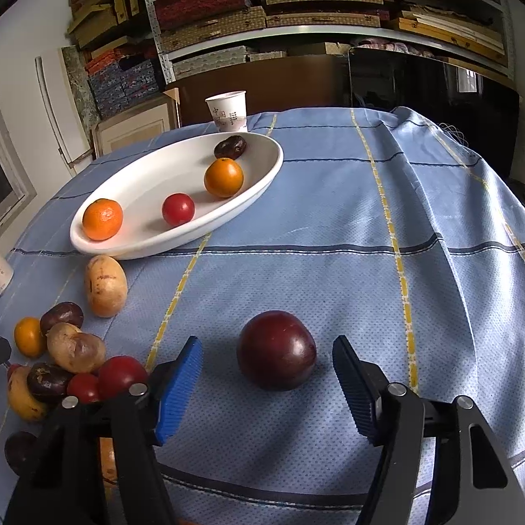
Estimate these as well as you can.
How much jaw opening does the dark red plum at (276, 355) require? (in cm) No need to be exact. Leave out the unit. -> 4
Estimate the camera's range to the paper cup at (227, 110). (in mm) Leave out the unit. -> 358
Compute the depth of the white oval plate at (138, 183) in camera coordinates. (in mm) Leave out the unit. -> 308
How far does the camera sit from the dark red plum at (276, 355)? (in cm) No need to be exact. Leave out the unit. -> 10
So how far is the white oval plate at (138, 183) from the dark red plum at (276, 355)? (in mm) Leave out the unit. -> 328
